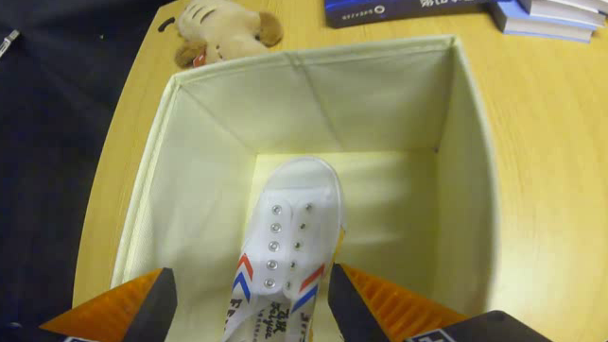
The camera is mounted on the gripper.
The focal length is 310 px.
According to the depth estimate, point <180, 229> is 21.1 centimetres from the camera.
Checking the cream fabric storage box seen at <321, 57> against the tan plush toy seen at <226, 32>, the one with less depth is the cream fabric storage box.
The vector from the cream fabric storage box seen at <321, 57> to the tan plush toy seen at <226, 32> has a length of 27.6 centimetres.
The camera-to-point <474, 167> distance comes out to 14.9 centimetres.
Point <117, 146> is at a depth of 46.2 centimetres.
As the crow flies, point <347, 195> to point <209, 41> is 30.4 centimetres.
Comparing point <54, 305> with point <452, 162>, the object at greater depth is point <54, 305>.
